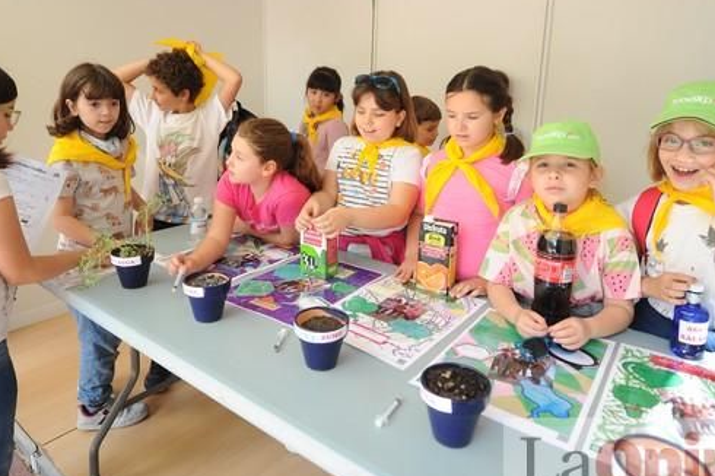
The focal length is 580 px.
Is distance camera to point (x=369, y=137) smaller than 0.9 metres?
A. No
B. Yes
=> A
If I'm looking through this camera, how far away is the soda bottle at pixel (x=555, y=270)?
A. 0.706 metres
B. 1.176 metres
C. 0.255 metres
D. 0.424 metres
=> B
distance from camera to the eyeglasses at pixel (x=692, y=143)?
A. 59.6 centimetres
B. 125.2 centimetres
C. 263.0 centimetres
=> B
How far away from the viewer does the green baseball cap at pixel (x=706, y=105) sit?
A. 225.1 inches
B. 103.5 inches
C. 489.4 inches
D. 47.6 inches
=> D
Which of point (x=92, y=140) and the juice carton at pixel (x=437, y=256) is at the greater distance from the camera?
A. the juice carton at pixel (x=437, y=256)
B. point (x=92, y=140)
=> B
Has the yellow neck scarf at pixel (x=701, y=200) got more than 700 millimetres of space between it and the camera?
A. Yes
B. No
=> A
